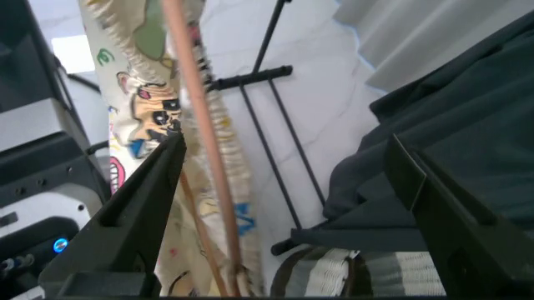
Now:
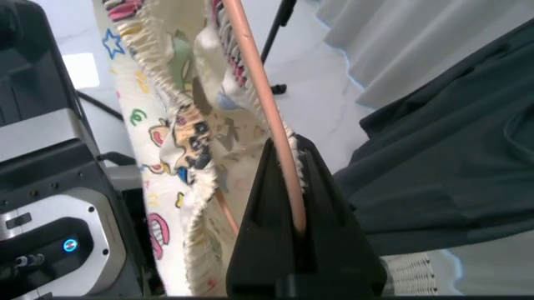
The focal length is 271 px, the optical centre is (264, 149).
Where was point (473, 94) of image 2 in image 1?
[499, 77]
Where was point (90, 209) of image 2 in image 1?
[80, 207]
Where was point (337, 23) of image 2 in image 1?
[346, 0]
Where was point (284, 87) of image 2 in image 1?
[289, 68]
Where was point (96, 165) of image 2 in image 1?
[86, 159]
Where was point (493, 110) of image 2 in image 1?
[523, 96]
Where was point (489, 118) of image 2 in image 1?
[518, 106]
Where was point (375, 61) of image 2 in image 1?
[386, 39]
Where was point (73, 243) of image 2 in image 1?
[64, 243]
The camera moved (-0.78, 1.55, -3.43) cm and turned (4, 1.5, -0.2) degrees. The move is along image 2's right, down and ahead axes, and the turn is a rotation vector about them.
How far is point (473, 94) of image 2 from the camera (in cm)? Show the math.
Match in image 1: (499, 77)
Lens distortion: small
With the camera's turn undone = (499, 77) rotated by (-4, -1.5, 0.2) degrees = (484, 99)
Disparity in x = 484 − 473 = 11 px
Pixels from centre = 484 − 264 = 220 px
Depth = (focal length × move right − pixels from centre × move ahead) / disparity = (271 × (-0.78) − 220 × (-3.43)) / 11 = (-211.38 − (-754.6)) / 11 = 543.22 / 11 = 49.4 cm
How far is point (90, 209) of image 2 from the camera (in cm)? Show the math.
Match in image 1: (80, 207)
Lens distortion: small
With the camera's turn undone = (80, 207) rotated by (-4, -1.5, 0.2) degrees = (66, 228)
Disparity in x = 66 − 90 = -24 px
Pixels from centre = 66 − 264 = -198 px
Depth = (focal length × move right − pixels from centre × move ahead) / disparity = (271 × (-0.78) − (-198) × (-3.43)) / (-24) = (-211.38 − 679.14) / (-24) = -890.52 / (-24) = 37.1 cm
